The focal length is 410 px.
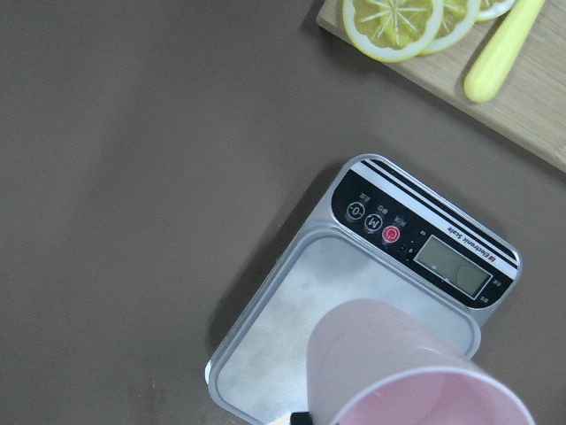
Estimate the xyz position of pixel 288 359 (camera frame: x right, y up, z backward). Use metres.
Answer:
(0.004, -0.097, -0.275)

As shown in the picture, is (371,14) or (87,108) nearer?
(371,14)

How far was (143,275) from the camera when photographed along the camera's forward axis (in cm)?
30.0

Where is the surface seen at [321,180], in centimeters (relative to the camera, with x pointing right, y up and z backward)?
(2.7, 2.4, -28.7)

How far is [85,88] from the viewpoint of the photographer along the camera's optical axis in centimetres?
27.1

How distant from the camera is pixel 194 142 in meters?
0.280

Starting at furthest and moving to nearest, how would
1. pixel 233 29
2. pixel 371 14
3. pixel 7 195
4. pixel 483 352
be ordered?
pixel 483 352 → pixel 7 195 → pixel 233 29 → pixel 371 14

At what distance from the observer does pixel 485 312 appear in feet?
0.947

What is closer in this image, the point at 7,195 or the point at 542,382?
the point at 7,195

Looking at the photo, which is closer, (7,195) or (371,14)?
(371,14)

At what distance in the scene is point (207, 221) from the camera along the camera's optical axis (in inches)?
11.50

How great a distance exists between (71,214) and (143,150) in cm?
7.0

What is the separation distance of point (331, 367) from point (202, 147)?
174mm

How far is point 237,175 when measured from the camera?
28.6 centimetres

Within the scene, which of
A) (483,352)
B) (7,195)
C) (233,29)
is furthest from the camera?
(483,352)

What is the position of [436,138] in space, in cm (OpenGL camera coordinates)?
(10.5, 5.2, -28.2)

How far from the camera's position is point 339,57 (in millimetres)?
270

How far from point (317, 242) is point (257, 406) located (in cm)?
12.3

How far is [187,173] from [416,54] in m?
0.165

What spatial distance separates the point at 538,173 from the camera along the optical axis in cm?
28.9

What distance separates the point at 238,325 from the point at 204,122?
5.45 inches

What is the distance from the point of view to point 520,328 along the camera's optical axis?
1.032 ft

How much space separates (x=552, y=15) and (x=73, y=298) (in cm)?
37.3
